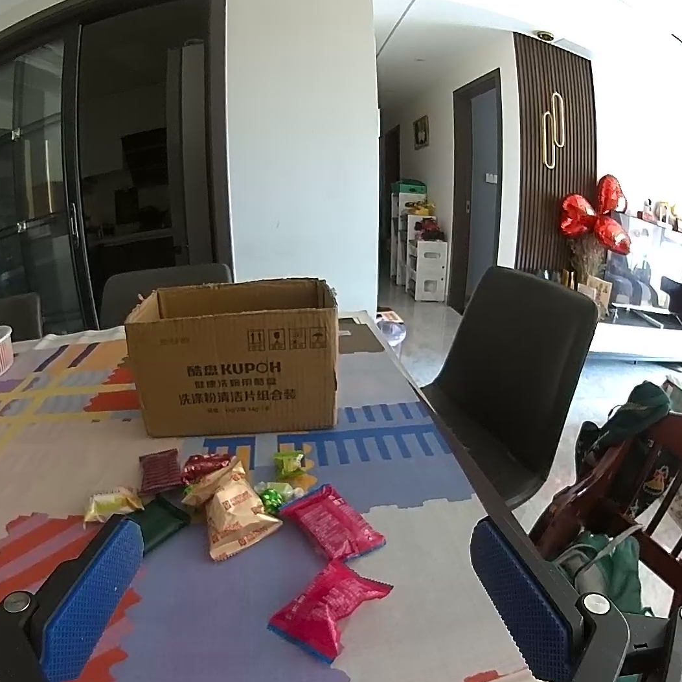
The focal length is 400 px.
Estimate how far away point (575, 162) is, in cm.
190.7
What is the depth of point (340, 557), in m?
0.301
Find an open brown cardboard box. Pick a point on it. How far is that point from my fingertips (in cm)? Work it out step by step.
Where the fingertips would meet: pixel (310, 508), depth ≈ 12.9 cm
Open brown cardboard box: pixel (237, 368), depth ≈ 42.8 cm
Forward = object depth − fingertip depth = 42.8 − 12.9 = 29.9 cm
Right of the fingertips ≈ -7.7 cm
Down from the fingertips ≈ -6.9 cm
Distance = √(forward² + right² + down²) = √(29.9² + (-7.7)² + (-6.9)²) = 31.6 cm
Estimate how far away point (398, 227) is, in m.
4.001
